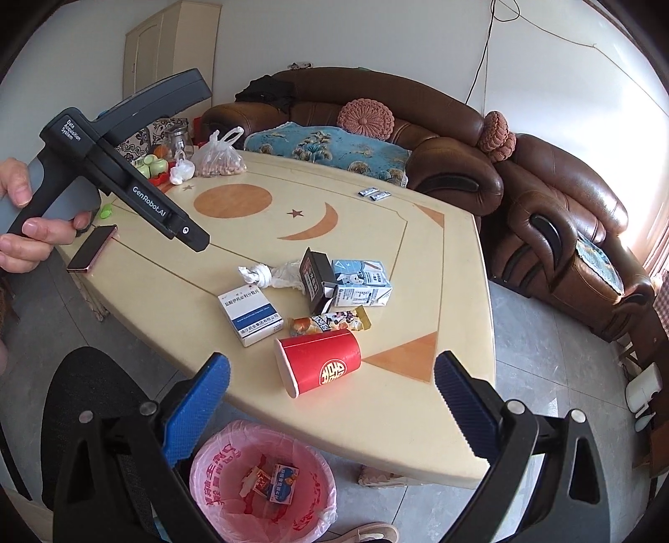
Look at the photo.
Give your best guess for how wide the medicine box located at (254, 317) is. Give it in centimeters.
6cm
